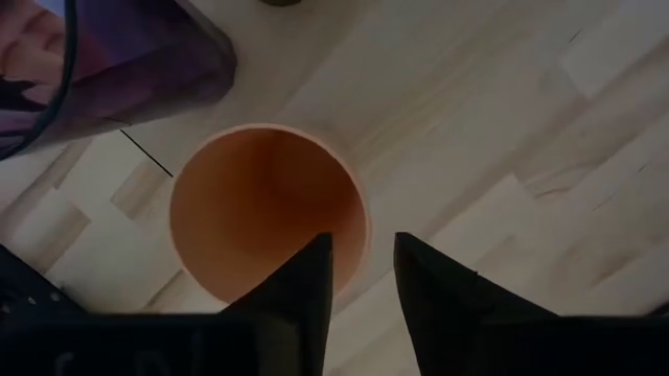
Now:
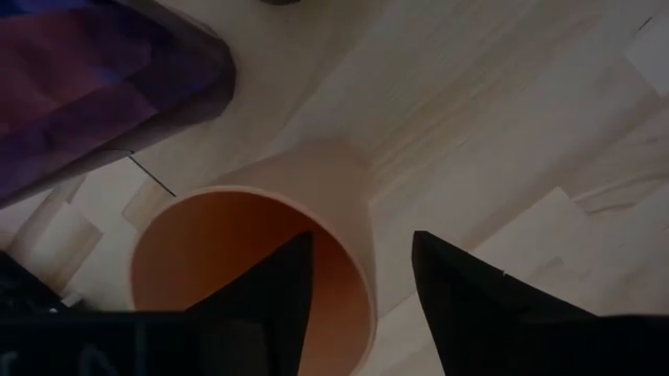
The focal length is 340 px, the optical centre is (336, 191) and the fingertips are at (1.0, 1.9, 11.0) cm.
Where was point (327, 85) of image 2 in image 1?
[318, 76]
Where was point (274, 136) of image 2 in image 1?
[269, 120]
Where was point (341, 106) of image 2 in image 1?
[329, 95]
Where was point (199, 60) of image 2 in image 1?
[212, 46]
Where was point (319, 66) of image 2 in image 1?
[311, 60]
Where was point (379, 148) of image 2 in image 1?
[361, 133]
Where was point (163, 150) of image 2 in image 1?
[161, 132]
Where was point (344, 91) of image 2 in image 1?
[332, 82]
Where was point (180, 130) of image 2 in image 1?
[182, 111]
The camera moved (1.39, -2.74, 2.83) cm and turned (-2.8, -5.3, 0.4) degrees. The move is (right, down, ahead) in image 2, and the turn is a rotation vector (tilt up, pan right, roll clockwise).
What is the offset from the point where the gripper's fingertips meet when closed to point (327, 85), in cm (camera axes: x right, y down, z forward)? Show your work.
In image 1: (318, 76)
Lens distortion: small
Corrected for the turn = (318, 76) rotated by (2.8, 5.3, -0.4) degrees = (349, 57)
Shift in y = 57 - 85 = -28 px
Pixels from centre = 57 - 191 = -134 px
Depth = (focal length * move down - pixels from centre * move ahead) / shift = (340 * (-2.74) - (-134) * 2.83) / (-28) = (-931.6 - (-379.22)) / (-28) = -552.38 / (-28) = 19.7 cm
Right of the camera = (x - centre x) * depth / focal length = (327 - 336) * 19.7 / 340 = -0.5 cm
Down from the camera = (y - centre y) * depth / focal length = (85 - 191) * 19.7 / 340 = -6.1 cm
Offset = (right, down, depth) - fingertips = (-0.5, -6.1, 19.7) - (1.0, 1.9, 11.0) = (-1.5, -8.0, 8.7) cm
Would the fingertips close on that exact spot? no
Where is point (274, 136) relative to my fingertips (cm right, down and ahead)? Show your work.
In image 1: (269, 120)
Lens distortion: small
Corrected for the turn = (269, 120) rotated by (2.8, 5.3, -0.4) degrees = (300, 104)
Shift in y = 104 - 136 = -32 px
Pixels from centre = 104 - 191 = -87 px
Depth = (focal length * move down - pixels from centre * move ahead) / shift = (340 * (-2.74) - (-87) * 2.83) / (-32) = (-931.6 - (-246.21)) / (-32) = -685.39 / (-32) = 21.4 cm
Right of the camera = (x - centre x) * depth / focal length = (274 - 336) * 21.4 / 340 = -3.9 cm
Down from the camera = (y - centre y) * depth / focal length = (136 - 191) * 21.4 / 340 = -3.5 cm
Offset = (right, down, depth) - fingertips = (-3.9, -3.5, 21.4) - (1.0, 1.9, 11.0) = (-4.9, -5.4, 10.4) cm
Would the fingertips close on that exact spot? no
